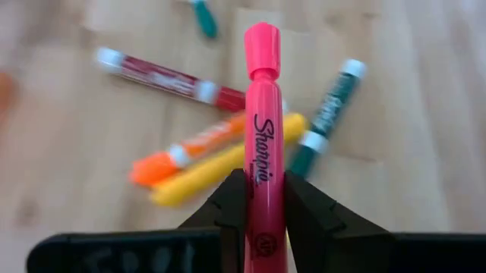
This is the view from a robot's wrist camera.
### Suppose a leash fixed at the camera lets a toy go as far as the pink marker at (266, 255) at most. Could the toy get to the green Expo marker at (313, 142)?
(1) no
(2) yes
(1)

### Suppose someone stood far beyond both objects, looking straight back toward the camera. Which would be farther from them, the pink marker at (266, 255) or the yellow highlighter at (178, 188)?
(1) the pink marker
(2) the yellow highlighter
(1)

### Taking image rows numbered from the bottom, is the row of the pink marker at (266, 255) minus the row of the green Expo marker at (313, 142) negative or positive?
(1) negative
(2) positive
(1)

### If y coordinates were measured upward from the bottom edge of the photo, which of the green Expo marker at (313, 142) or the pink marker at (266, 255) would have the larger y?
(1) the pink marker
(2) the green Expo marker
(2)

